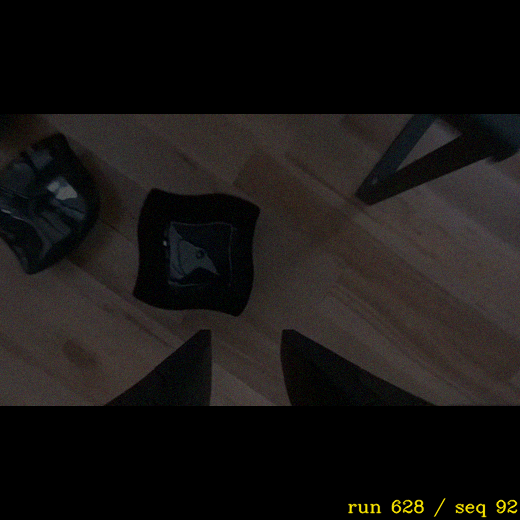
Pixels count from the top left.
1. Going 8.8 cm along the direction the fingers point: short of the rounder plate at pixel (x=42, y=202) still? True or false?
True.
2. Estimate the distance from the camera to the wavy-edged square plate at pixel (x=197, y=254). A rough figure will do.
26 cm.
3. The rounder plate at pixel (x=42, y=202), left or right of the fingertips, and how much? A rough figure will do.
Left 15 cm.
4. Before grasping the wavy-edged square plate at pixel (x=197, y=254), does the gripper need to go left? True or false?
True.
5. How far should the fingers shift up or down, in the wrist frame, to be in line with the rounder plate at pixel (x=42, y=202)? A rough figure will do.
Up 3 cm.
